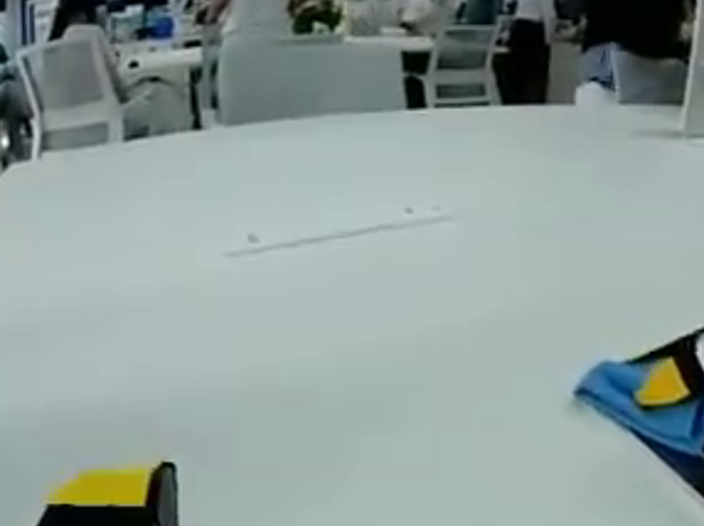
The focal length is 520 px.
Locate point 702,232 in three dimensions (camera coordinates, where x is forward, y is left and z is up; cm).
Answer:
(60.5, -48.2, 4.6)

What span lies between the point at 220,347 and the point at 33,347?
216 millimetres

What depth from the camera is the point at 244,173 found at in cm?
92.3

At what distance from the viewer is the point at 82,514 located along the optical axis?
87 mm

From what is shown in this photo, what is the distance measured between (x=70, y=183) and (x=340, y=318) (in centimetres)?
75.9

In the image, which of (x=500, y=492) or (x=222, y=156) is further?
(x=222, y=156)

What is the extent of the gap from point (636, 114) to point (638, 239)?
1006 mm

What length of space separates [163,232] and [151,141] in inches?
24.61

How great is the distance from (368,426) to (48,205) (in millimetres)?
789

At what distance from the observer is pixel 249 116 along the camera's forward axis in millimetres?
1319

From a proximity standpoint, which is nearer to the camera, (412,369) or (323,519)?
(323,519)

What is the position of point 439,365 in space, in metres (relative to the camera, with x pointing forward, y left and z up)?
(0.413, -0.070, -0.083)

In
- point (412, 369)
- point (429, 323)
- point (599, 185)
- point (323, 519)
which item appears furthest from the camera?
point (599, 185)

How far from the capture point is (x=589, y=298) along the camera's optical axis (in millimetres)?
484

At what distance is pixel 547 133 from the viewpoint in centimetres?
110.4

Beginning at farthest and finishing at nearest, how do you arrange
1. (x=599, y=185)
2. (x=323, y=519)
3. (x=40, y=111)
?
1. (x=40, y=111)
2. (x=599, y=185)
3. (x=323, y=519)

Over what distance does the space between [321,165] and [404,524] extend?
28.67 inches

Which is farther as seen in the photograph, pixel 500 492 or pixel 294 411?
pixel 294 411

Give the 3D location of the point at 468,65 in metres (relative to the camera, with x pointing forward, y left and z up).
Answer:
(3.334, -0.761, 1.366)

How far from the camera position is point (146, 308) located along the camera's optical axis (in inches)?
20.60

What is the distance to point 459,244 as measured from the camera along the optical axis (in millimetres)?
613

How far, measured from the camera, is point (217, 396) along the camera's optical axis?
15.63 inches

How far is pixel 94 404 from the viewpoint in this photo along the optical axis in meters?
0.391
